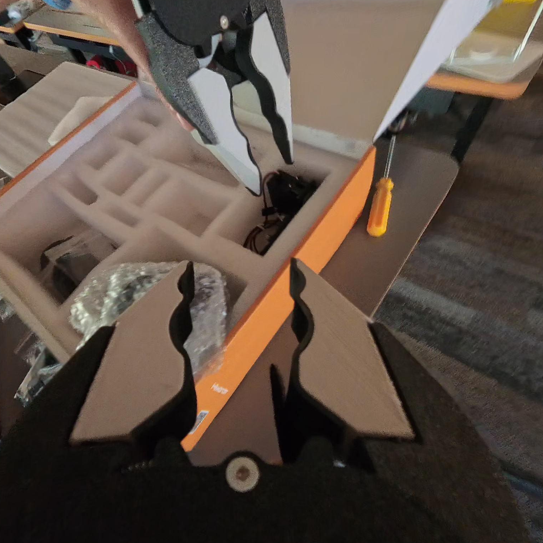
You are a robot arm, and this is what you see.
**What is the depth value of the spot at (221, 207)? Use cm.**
The camera is 26.9 cm from the spot at (221, 207).

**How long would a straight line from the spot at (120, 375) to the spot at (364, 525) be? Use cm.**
Roughly 6.1 cm.

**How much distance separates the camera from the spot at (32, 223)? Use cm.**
Around 32.4 cm.

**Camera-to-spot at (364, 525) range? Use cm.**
About 4.4 cm from the camera.

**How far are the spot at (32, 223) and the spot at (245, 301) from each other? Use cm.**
Close to 30.0 cm.

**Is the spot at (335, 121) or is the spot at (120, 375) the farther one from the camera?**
It would be the spot at (335, 121).

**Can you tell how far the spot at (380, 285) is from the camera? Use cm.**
I'd say 28.3 cm.

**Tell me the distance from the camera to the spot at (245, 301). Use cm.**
I'd say 21.5 cm.

